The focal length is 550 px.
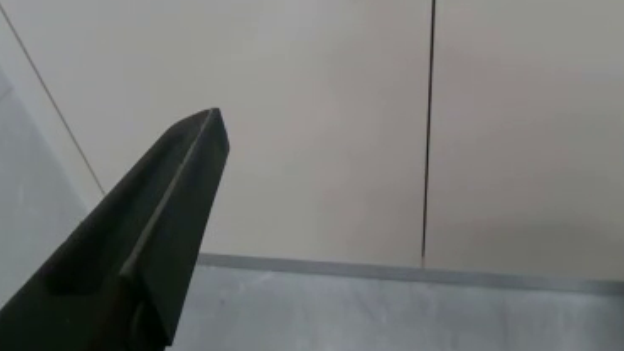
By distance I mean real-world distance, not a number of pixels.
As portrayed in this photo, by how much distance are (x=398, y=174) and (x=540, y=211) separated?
15.7 centimetres

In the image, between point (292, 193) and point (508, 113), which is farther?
point (292, 193)

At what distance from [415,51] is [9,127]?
1.282 feet

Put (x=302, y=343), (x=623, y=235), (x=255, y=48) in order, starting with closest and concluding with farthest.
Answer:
1. (x=255, y=48)
2. (x=623, y=235)
3. (x=302, y=343)

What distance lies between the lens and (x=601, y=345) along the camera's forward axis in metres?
0.675

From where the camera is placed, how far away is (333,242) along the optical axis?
26.02 inches

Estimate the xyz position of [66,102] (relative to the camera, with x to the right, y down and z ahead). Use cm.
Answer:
(-23.1, -7.1, 57.0)

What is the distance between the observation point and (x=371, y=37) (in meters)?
0.450

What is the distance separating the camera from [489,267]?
2.135 feet

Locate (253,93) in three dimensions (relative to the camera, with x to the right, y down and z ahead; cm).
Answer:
(-5.1, -7.5, 51.8)

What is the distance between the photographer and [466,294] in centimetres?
75.4

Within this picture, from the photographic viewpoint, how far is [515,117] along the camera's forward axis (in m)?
0.482

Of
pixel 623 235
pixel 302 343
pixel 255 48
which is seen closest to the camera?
pixel 255 48

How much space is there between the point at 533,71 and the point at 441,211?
0.200 metres

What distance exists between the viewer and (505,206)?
0.571 metres

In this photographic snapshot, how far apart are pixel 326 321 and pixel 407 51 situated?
1.395 feet

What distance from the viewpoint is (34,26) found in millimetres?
510

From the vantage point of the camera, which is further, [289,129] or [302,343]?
[302,343]

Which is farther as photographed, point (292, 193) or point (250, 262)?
point (250, 262)

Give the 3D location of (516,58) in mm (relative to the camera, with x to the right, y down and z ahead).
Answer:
(167, -96, 437)

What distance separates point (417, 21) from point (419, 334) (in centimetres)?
44.4

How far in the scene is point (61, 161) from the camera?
63.6 cm

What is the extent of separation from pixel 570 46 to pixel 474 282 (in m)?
0.421
